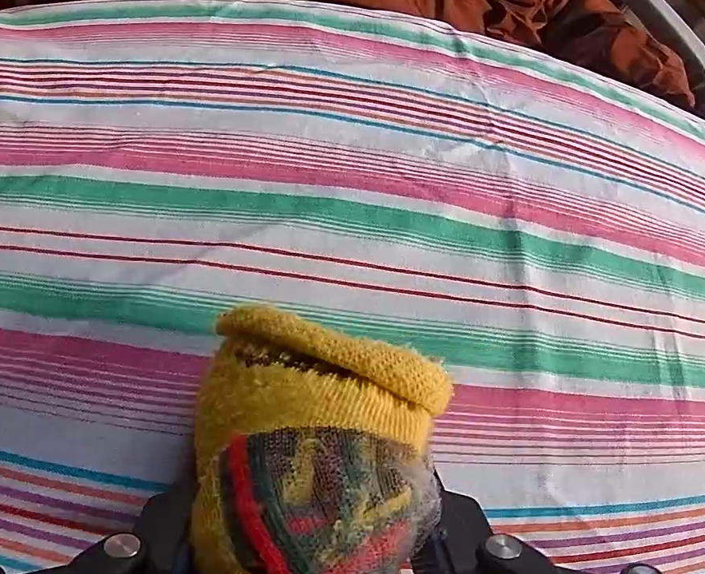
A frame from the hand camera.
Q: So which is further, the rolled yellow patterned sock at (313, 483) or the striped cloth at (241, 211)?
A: striped cloth
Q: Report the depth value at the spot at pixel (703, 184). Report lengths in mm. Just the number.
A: 236
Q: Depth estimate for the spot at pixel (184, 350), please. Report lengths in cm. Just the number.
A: 13.5
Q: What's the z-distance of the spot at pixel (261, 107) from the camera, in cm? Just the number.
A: 19.2
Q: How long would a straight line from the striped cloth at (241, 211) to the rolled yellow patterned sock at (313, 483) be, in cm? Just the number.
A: 11.2
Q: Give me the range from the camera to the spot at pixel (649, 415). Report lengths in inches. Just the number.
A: 6.0
